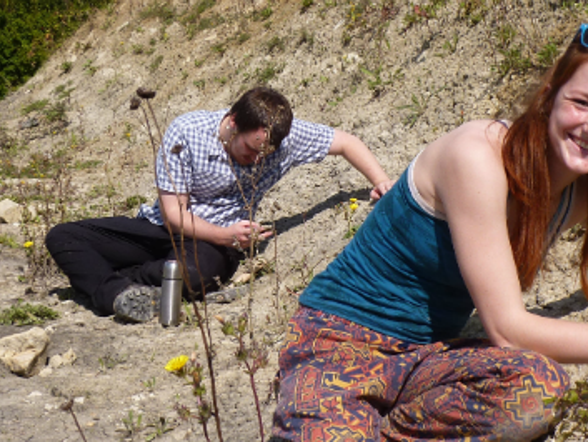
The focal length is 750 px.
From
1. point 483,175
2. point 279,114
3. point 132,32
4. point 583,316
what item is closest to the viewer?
point 483,175

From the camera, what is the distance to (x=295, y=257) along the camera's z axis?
4.51 meters

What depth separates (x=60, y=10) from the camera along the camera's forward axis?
46.5 feet

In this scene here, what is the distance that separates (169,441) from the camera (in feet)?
8.82

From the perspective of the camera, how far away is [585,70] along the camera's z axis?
6.26ft

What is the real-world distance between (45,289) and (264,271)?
133 centimetres

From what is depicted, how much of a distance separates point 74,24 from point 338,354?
42.1 ft

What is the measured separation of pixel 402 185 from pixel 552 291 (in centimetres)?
114

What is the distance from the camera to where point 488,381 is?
187 cm

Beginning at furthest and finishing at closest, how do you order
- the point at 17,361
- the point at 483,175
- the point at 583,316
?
the point at 17,361 > the point at 583,316 > the point at 483,175

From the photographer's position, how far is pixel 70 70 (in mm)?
12267

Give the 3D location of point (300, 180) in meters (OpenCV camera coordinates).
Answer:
(0.05, -0.29, 5.39)

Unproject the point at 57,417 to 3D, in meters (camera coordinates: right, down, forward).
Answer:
(-0.91, 0.76, 2.95)

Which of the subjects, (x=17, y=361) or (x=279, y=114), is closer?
(x=17, y=361)

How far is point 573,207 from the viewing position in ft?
7.57

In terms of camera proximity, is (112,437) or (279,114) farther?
(279,114)

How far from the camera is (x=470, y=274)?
6.35 ft

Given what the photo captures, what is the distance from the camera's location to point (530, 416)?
1857 mm

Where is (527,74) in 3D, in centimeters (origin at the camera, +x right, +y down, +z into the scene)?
(144, -91, 457)

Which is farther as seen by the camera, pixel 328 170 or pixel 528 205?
pixel 328 170

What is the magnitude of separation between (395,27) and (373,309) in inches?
178

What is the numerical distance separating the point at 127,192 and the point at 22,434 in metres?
4.45

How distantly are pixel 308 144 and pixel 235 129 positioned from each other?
741mm
